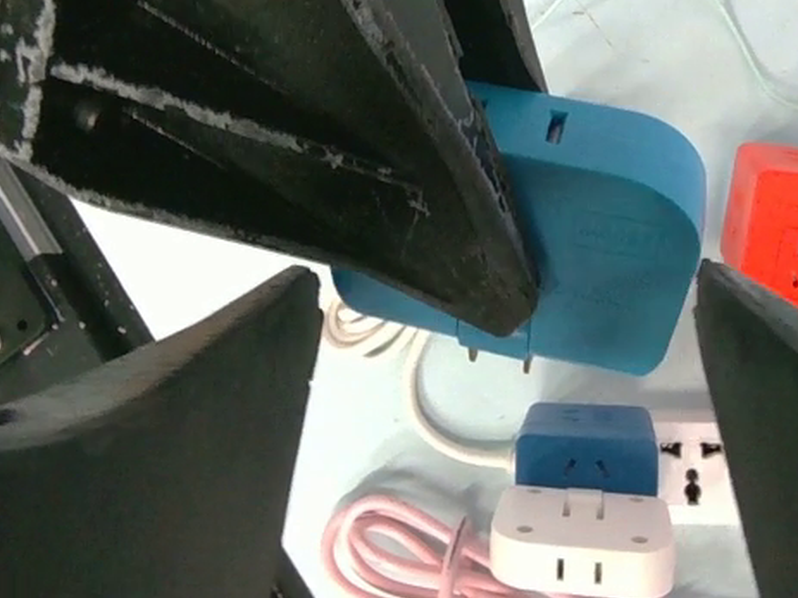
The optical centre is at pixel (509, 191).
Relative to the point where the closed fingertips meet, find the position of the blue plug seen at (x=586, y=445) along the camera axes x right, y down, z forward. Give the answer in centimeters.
(3.3, 8.8, 15.8)
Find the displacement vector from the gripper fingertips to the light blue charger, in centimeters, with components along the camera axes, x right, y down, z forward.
(1.5, -1.9, -4.1)
